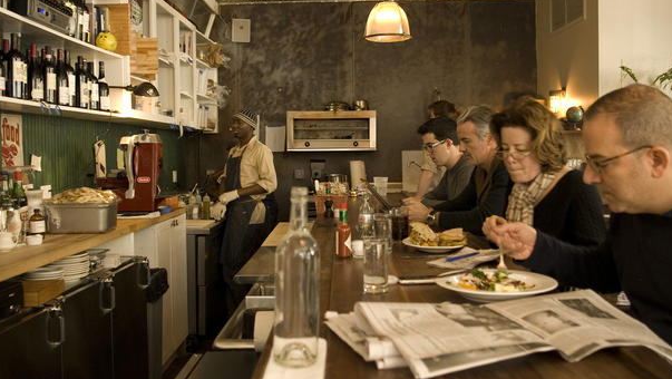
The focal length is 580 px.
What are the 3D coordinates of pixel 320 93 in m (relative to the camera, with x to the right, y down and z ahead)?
(-0.20, -1.24, 7.49)

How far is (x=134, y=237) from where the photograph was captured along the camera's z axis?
148 inches

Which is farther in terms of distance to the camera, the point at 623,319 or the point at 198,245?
the point at 198,245

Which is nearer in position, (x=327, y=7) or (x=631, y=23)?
(x=631, y=23)

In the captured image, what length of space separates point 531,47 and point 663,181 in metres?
6.57

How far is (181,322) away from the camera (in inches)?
175

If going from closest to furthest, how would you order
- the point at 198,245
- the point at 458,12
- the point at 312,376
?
1. the point at 312,376
2. the point at 198,245
3. the point at 458,12

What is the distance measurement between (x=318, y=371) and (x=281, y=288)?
16cm

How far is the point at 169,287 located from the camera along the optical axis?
14.0ft

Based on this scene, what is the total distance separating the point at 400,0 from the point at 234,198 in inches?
144

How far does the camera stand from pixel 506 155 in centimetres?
252

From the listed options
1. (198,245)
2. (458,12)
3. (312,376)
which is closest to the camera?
(312,376)

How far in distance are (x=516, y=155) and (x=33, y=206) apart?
92.1 inches

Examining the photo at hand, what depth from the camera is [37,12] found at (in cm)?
291

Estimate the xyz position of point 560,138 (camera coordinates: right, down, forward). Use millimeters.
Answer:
(950, -215, 2432)

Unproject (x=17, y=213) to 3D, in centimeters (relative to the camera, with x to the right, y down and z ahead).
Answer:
(-146, 11, 272)

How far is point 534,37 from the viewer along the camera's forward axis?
7427mm

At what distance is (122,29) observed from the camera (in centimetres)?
393

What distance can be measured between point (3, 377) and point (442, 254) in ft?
5.13

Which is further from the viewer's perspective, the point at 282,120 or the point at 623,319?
the point at 282,120

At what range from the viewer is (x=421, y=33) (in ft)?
24.3

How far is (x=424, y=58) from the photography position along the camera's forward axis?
7442mm

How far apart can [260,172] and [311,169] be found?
1.89 metres
